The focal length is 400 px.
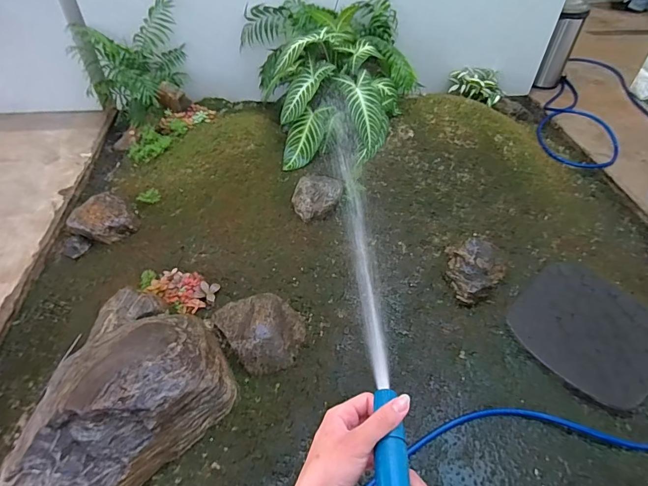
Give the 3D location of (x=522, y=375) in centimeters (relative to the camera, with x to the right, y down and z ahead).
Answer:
(56.4, 37.6, 112.2)

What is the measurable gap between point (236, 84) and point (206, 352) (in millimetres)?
1530

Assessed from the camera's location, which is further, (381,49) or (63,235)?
(381,49)

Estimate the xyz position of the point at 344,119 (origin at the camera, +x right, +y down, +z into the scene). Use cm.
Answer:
(8.5, -50.2, 160.7)

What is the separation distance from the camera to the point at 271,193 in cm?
154.8

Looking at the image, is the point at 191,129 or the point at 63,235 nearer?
the point at 63,235

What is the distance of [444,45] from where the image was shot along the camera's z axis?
196.6 centimetres

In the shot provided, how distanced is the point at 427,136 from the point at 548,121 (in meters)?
0.854

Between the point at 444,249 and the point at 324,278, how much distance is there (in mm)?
441

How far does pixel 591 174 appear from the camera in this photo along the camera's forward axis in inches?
68.53

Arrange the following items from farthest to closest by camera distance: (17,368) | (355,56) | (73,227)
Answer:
1. (355,56)
2. (73,227)
3. (17,368)

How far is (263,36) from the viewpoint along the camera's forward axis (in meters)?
1.796

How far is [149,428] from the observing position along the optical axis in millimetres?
907

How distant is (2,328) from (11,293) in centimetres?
12.7

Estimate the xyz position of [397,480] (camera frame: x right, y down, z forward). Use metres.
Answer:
(0.067, 0.217, 0.361)

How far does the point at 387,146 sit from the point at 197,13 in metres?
1.073

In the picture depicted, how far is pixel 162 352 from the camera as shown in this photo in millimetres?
995

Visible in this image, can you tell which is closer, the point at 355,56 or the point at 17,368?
the point at 17,368

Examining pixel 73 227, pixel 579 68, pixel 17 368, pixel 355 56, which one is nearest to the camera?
pixel 17 368

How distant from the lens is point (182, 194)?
1.563m

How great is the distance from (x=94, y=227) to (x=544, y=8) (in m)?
2.164

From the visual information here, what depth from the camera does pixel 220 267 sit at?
136.8 cm

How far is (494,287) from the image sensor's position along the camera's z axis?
126.7 centimetres
